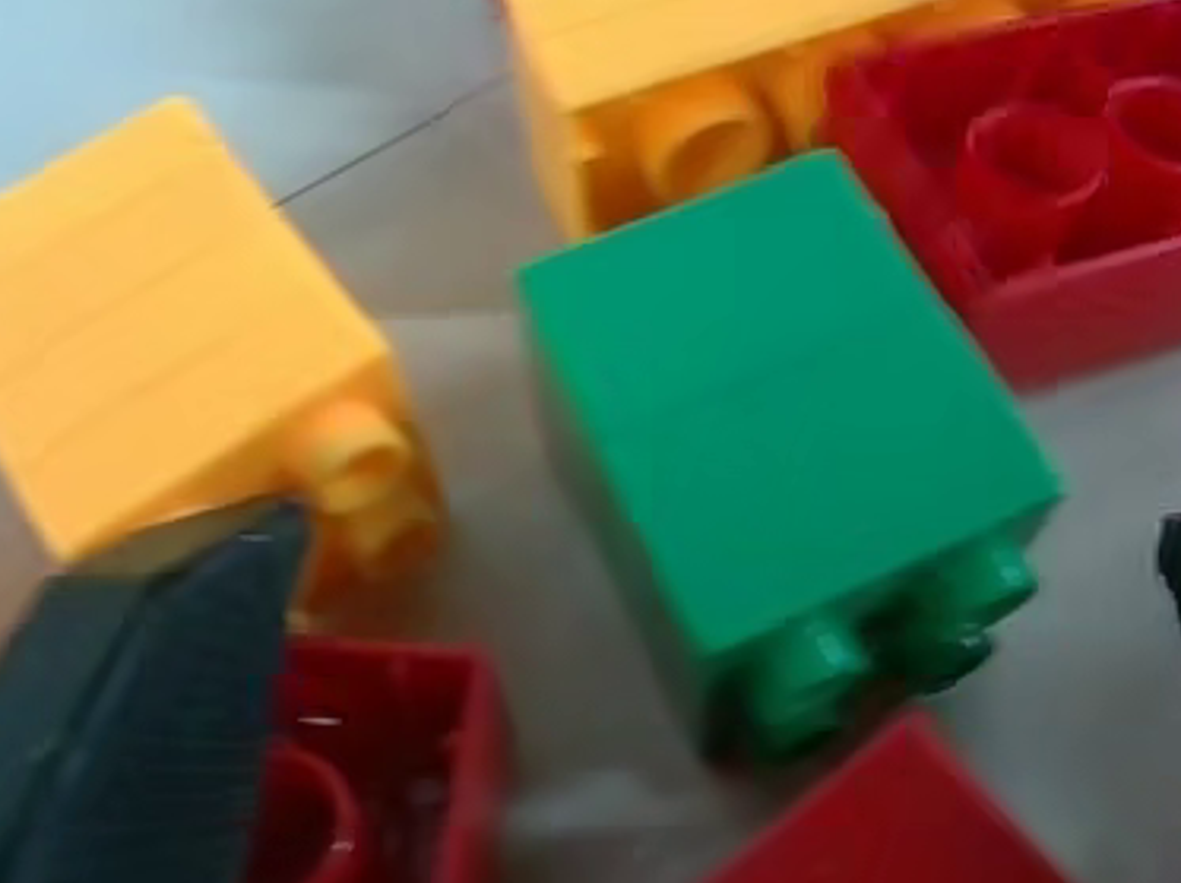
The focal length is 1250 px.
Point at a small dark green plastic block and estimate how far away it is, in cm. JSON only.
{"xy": [780, 444], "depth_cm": 9.9}
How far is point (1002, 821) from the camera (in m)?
0.09
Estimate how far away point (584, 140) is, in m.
0.12
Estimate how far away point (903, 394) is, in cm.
10.1
